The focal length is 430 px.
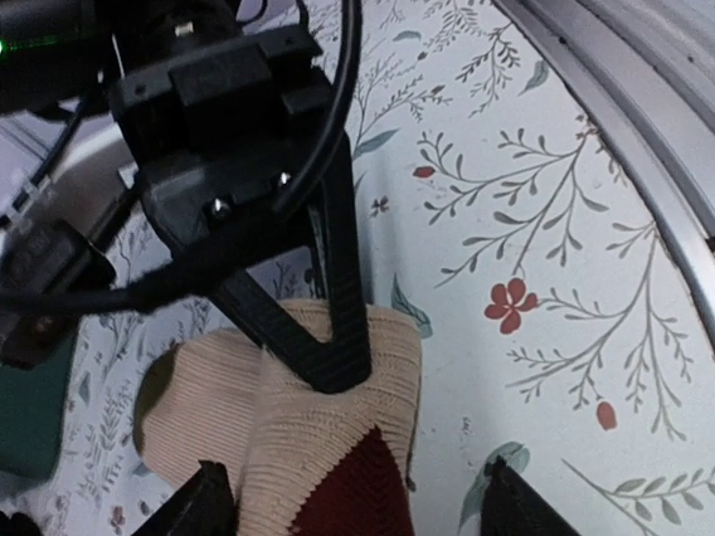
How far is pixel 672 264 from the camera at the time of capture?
11.0cm

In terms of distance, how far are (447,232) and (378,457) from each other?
0.301 feet

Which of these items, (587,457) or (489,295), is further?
(489,295)

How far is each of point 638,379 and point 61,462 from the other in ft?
1.146

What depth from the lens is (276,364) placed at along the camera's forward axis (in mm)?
126

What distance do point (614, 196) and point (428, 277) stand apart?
0.076m

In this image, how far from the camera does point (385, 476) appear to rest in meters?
0.107

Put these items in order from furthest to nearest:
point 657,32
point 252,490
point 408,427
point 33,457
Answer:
point 33,457 → point 657,32 → point 408,427 → point 252,490

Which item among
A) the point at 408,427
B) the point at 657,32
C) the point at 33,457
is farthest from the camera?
the point at 33,457

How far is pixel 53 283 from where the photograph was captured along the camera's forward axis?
114mm

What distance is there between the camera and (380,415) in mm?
117

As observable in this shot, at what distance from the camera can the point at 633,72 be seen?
151 mm

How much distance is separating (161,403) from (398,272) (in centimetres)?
13.0

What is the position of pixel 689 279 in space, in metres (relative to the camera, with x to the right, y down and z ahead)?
(0.102, 0.003, 0.105)

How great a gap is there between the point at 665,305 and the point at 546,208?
0.057 meters

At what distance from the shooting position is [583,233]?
0.438 feet

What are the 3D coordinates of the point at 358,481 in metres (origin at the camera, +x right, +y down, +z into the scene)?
(0.000, 0.055, 0.102)

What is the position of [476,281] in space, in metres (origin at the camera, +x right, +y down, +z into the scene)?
(0.042, 0.005, 0.148)

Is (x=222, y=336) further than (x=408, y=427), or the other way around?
(x=222, y=336)

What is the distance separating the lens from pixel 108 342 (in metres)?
0.277

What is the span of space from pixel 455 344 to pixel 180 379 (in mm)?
128

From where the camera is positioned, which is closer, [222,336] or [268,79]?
[268,79]

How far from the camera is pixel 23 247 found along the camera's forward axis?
11.0 centimetres
